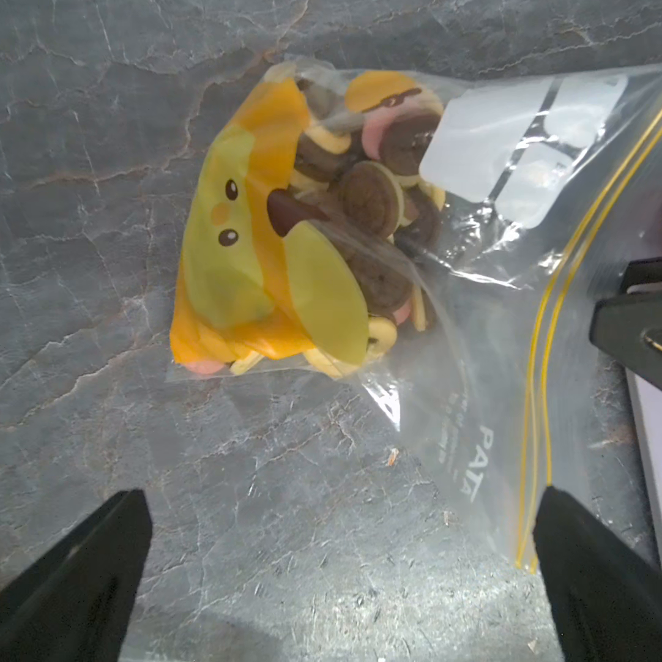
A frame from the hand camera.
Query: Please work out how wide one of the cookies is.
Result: ~0.027 metres
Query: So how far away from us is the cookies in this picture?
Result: ~0.157 metres
